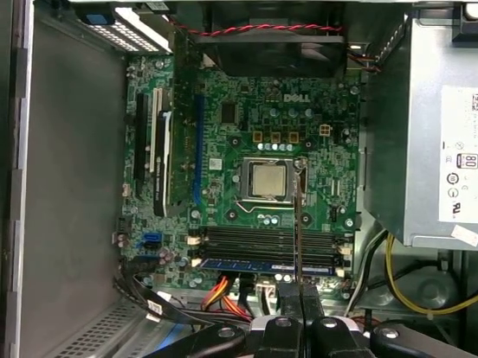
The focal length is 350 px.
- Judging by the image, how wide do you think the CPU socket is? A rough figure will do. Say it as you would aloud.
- Five centimetres
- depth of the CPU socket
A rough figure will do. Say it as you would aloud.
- Thirty-four centimetres
